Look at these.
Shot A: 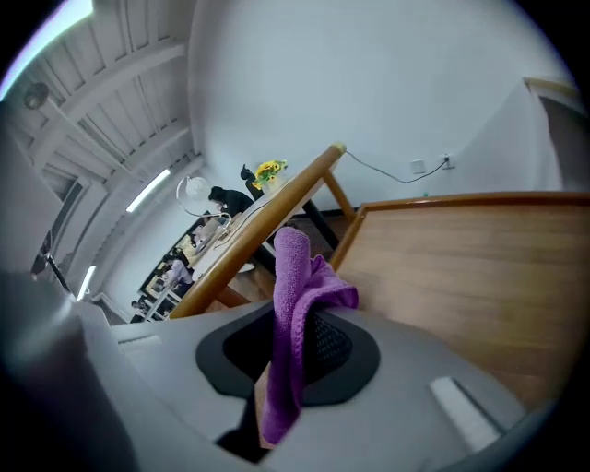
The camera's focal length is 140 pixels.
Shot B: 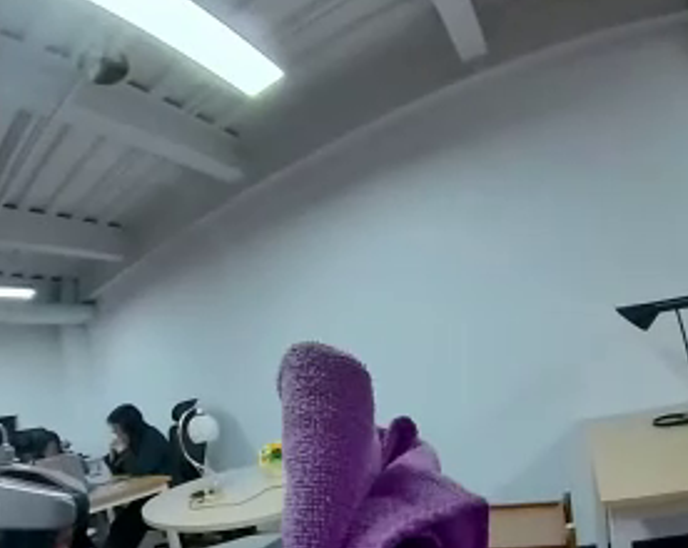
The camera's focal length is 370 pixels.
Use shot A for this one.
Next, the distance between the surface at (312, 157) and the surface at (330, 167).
108.3 centimetres

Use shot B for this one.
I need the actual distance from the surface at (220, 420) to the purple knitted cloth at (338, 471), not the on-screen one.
272.9 centimetres

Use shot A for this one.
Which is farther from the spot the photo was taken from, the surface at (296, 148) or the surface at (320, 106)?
The surface at (296, 148)

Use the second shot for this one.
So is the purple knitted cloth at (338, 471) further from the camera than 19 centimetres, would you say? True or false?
False

